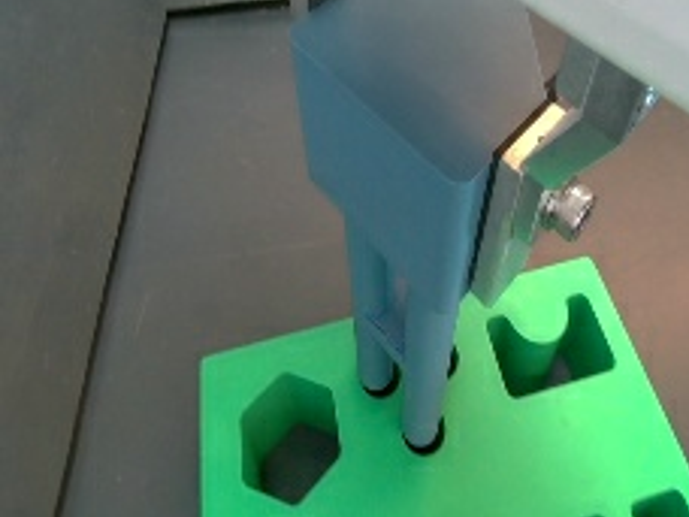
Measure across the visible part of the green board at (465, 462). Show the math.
Actual size ≈ 23.3 cm
Opposite edges: (203, 462), (684, 462)
Size in pixels = 684 - 203 = 481 px
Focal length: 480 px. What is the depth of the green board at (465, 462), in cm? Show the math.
Depth = focal length · actual size / size in pixels = 480 · 23.3 / 481 = 23.3 cm
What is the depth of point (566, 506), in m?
0.218
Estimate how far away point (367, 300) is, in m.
0.201
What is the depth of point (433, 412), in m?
0.209
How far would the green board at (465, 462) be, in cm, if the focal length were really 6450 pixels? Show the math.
Depth = focal length · actual size / size in pixels = 6450 · 23.3 / 481 = 312.4 cm
